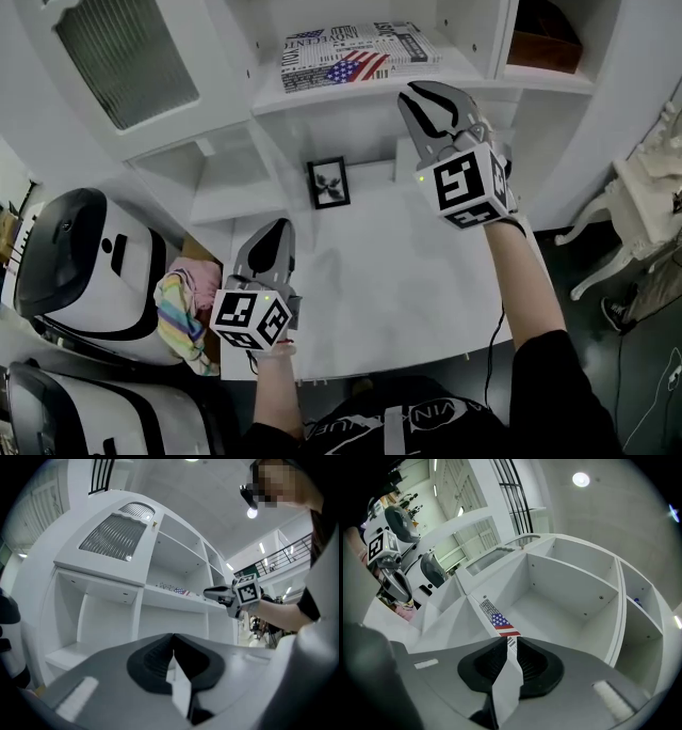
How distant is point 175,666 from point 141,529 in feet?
2.653

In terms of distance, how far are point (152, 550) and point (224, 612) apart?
2.400 feet

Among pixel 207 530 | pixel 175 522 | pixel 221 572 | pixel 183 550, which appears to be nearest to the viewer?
pixel 183 550

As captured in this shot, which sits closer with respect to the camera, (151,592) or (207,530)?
(151,592)

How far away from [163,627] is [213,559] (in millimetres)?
898

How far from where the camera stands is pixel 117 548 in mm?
211

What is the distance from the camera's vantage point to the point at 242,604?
0.195m

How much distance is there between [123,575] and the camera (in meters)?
0.196

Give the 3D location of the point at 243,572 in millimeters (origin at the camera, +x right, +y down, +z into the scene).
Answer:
(3852, -1152, 3274)

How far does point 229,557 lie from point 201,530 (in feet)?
8.940

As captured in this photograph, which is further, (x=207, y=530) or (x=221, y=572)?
(x=207, y=530)

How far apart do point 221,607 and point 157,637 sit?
1.754ft

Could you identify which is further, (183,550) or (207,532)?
(207,532)

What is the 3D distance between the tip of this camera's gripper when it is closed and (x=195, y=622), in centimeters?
62.0

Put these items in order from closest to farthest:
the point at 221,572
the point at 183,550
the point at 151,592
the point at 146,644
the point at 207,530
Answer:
the point at 146,644 → the point at 151,592 → the point at 183,550 → the point at 221,572 → the point at 207,530

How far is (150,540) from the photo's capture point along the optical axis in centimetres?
28.5

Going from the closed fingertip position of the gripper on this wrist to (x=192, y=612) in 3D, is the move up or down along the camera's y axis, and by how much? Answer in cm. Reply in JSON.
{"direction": "down", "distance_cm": 10.9}

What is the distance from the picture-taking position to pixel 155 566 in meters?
0.574

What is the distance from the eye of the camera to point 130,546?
0.236 meters

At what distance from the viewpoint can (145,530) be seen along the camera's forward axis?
28.4 cm

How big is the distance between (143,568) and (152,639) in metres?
0.212

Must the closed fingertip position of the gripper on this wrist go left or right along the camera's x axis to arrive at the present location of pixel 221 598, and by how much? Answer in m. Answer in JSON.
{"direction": "right", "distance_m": 0.171}

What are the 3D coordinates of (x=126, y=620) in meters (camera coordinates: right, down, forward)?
(-0.238, 0.142, 0.384)

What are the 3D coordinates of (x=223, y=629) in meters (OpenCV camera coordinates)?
(0.465, 0.308, 0.596)

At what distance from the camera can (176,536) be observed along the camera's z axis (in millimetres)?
656

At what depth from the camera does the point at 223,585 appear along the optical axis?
298mm

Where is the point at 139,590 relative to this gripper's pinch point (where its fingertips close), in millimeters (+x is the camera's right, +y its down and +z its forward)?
(-100, -65, 116)
